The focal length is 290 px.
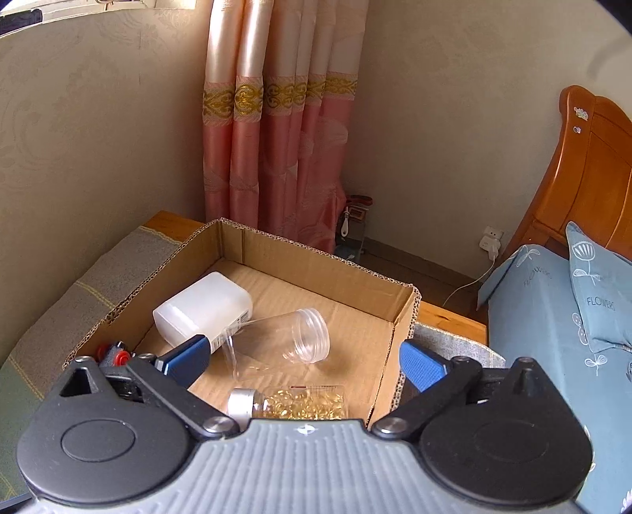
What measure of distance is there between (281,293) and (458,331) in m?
0.241

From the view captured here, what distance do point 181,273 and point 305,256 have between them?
0.141 meters

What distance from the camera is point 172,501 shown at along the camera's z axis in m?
0.033

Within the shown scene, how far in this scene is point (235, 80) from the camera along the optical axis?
0.401 meters

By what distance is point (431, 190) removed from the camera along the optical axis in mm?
1042

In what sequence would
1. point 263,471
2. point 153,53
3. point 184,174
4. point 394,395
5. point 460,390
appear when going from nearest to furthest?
point 263,471
point 460,390
point 394,395
point 153,53
point 184,174

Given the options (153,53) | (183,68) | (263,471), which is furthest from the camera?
(183,68)

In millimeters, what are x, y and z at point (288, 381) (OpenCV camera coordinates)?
(-17, 106, 269)

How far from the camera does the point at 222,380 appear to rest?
25.8 centimetres

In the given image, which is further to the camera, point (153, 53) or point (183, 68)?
point (183, 68)

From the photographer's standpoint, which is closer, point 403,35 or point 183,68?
point 183,68

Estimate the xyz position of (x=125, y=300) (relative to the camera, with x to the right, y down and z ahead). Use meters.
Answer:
(-0.172, 0.028, 0.241)

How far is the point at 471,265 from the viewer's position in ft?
3.801

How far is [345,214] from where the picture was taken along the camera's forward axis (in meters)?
1.076

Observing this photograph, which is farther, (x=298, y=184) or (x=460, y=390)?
(x=298, y=184)

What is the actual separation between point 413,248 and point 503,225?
1.365ft

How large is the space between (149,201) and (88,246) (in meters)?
0.147

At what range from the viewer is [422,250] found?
4.000 ft

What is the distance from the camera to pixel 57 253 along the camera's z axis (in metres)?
0.304

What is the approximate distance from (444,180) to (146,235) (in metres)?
1.012

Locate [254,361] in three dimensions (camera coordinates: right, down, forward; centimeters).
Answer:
(-5.2, 9.0, 27.9)

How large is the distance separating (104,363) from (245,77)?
1.404ft

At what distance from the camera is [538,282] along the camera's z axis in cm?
65.9
